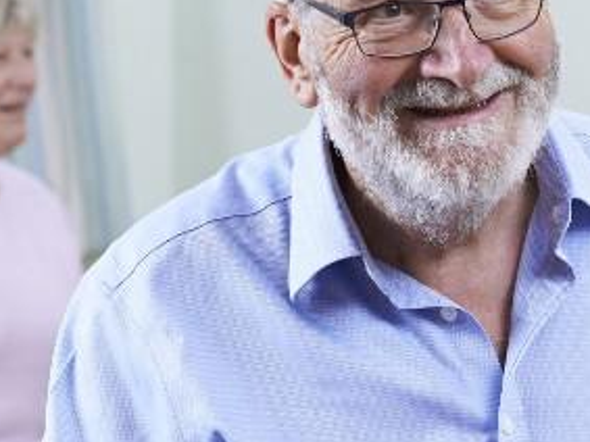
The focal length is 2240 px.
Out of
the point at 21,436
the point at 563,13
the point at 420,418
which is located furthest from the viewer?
the point at 563,13

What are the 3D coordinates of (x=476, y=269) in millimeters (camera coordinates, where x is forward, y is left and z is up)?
(1897, -153, -41)

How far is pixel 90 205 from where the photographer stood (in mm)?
5218

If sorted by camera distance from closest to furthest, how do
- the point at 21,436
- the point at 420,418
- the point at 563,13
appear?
the point at 420,418 → the point at 21,436 → the point at 563,13

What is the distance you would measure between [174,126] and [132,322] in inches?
154

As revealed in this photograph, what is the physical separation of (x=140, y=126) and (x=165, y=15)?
0.95ft

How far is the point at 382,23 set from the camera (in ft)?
6.28

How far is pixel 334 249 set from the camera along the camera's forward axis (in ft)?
6.04

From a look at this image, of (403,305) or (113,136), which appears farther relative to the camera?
(113,136)

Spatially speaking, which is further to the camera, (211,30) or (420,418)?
(211,30)

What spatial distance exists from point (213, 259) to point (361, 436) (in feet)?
0.69

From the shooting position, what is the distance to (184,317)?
1.86m

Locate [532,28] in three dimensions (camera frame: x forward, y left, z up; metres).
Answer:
(1.91, -0.20, 0.16)

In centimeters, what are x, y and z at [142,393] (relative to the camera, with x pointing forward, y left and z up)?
(183, 12, -14)

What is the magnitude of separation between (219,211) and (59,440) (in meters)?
0.24

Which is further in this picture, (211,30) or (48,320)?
(211,30)

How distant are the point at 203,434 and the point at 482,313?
27 centimetres

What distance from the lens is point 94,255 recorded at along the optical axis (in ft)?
17.4

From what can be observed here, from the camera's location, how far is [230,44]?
18.7 feet

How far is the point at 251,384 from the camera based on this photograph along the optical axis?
1820mm

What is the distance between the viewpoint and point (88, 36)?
5.19 metres

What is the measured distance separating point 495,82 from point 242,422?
0.36 metres

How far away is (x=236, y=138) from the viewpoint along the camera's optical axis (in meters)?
5.70
